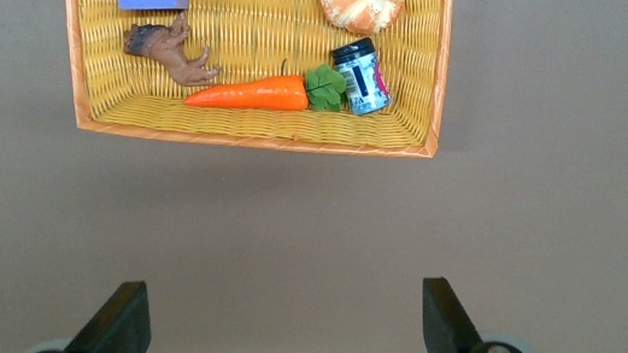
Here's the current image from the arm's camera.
The physical length of the small can comes to roughly 78 millimeters.
To grasp the small can, the gripper must open about 40 millimeters.
distance from the brown toy animal at [153, 41] to the carrot at [276, 93] is roughly 148 millimeters
